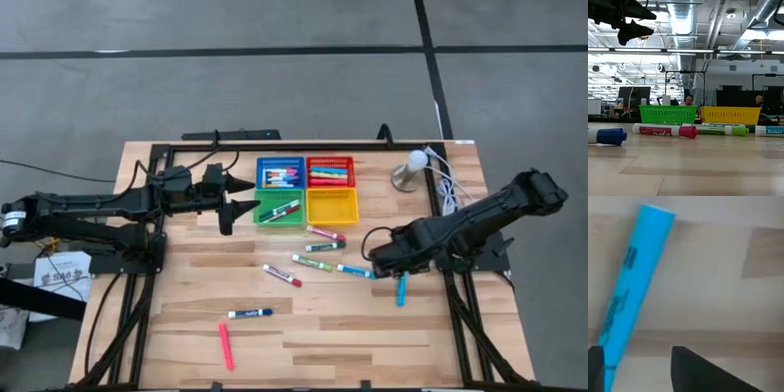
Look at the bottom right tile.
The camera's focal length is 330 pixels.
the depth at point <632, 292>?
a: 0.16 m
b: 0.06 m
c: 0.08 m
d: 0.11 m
a
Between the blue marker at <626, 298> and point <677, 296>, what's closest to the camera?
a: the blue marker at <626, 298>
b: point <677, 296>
a
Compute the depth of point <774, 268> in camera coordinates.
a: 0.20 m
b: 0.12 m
a
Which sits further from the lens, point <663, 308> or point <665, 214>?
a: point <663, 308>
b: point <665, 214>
a
